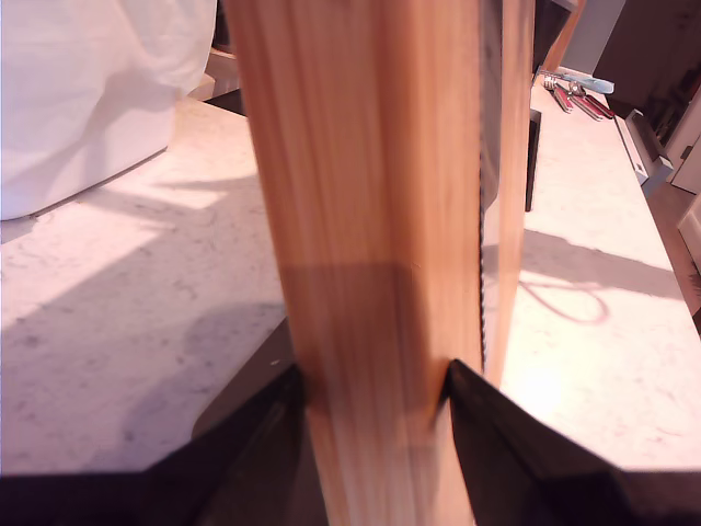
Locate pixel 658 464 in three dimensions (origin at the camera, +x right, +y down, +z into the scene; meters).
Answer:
(0.150, 0.097, 0.252)

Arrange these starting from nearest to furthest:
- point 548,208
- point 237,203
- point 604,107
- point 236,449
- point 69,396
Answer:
point 236,449
point 69,396
point 237,203
point 548,208
point 604,107

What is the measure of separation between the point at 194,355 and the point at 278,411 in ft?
0.519

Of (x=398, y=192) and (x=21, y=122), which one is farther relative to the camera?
(x=21, y=122)

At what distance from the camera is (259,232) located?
0.349m

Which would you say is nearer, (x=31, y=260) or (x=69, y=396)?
(x=69, y=396)

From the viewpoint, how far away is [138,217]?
1.094 ft

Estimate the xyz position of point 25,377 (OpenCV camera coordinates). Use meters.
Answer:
(-0.147, 0.046, 0.217)

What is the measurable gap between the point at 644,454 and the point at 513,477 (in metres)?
0.215

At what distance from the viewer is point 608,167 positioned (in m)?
0.651

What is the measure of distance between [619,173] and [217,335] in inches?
22.47

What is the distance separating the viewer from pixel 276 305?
290 mm

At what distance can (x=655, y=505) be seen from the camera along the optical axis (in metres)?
0.053

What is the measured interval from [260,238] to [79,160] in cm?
12.3

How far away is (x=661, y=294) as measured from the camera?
39.7cm

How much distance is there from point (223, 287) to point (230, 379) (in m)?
0.071

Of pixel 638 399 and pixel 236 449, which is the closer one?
pixel 236 449

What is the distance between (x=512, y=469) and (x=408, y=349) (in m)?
0.032

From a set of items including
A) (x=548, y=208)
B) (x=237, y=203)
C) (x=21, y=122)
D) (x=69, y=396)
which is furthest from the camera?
(x=548, y=208)

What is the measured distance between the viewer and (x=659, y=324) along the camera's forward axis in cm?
36.0

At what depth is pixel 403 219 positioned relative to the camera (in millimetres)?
95

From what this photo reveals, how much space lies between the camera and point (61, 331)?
0.791 ft

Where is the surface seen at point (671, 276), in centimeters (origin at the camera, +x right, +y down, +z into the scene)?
(26.5, 0.3, 42.8)
